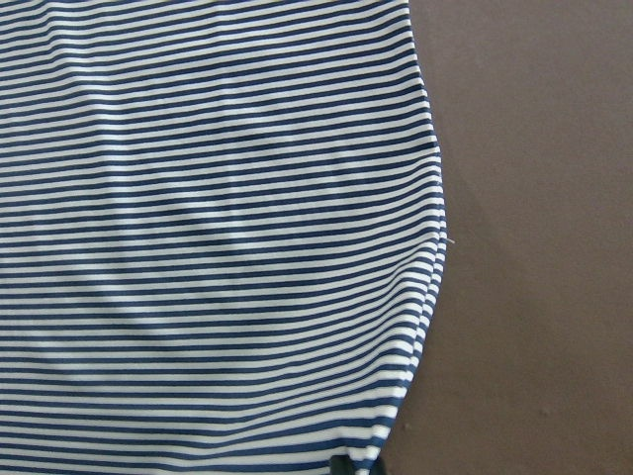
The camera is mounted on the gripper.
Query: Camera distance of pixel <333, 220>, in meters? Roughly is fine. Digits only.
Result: 0.24
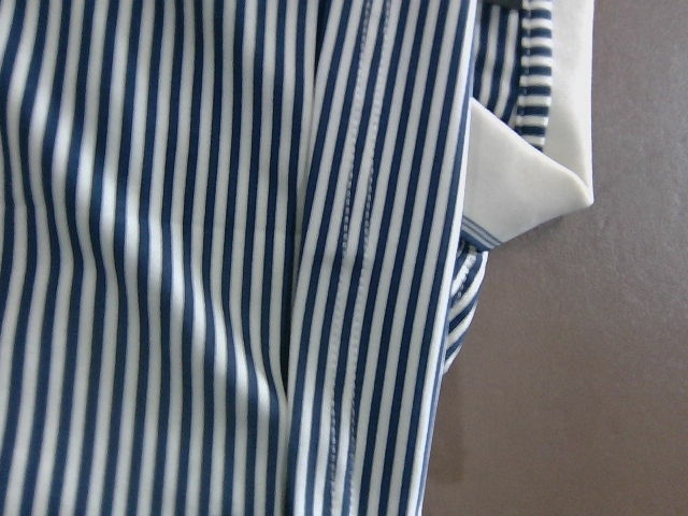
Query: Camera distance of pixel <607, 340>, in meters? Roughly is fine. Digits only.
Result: 0.19
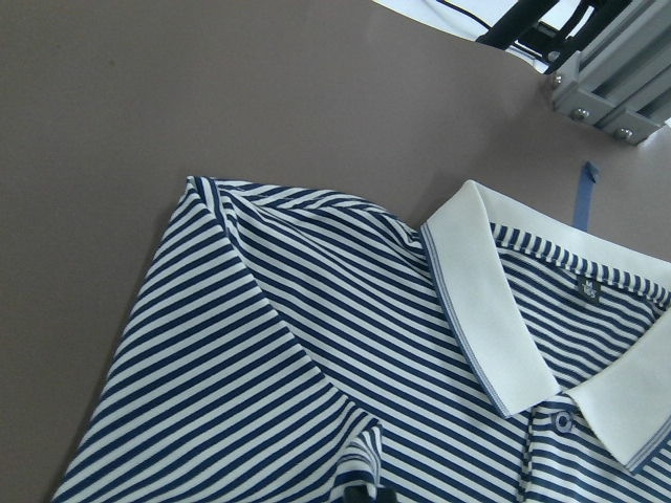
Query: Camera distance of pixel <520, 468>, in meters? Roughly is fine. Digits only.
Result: 0.23
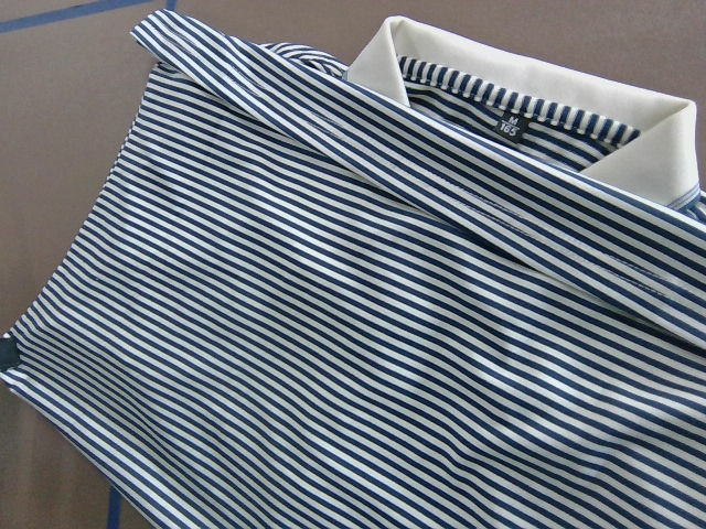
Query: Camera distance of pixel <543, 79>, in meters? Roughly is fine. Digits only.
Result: 0.25
